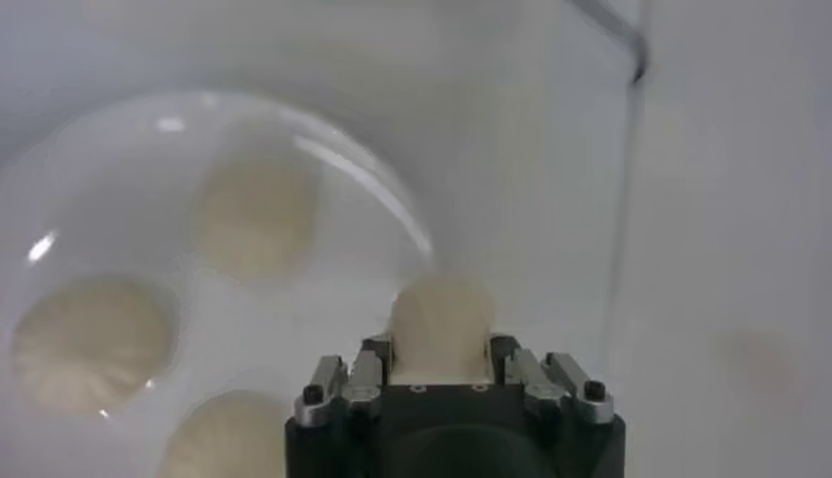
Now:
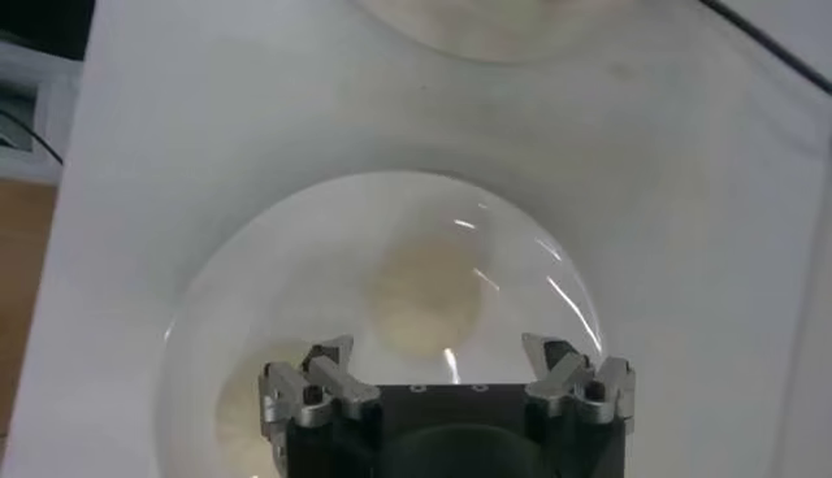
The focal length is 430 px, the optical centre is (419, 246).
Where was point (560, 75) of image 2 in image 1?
[380, 1]
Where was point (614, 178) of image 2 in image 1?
[440, 101]
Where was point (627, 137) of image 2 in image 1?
[450, 62]
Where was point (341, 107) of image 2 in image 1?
[143, 25]
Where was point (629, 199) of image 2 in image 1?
[456, 121]
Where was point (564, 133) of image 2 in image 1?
[388, 57]
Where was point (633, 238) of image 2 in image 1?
[463, 158]
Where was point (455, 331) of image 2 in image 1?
[289, 252]
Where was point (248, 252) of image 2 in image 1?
[40, 176]
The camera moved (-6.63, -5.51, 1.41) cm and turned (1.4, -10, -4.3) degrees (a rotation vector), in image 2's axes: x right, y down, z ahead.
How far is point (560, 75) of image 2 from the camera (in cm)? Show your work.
Match in image 1: (380, 1)
Lens distortion: small
With the camera's turn undone = (380, 1) rotated by (-1.4, 10, 4.3) degrees = (473, 15)
Disparity in x = 473 − 560 = -87 px
Pixels from centre = 473 − 419 = 54 px
Depth = (focal length × move right − pixels from centre × move ahead) ÷ disparity = (430 × (-6.63) − 54 × 1.41) ÷ (-87) = (-2850.9 − 76.14) ÷ (-87) = -2927.04 ÷ (-87) = 33.6 cm
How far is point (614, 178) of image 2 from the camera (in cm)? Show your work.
Match in image 1: (440, 101)
Lens distortion: small
With the camera's turn undone = (440, 101) rotated by (-1.4, 10, 4.3) degrees = (527, 114)
Disparity in x = 527 − 614 = -87 px
Pixels from centre = 527 − 419 = 108 px
Depth = (focal length × move right − pixels from centre × move ahead) ÷ disparity = (430 × (-6.63) − 108 × 1.41) ÷ (-87) = (-2850.9 − 152.28) ÷ (-87) = -3003.18 ÷ (-87) = 34.5 cm
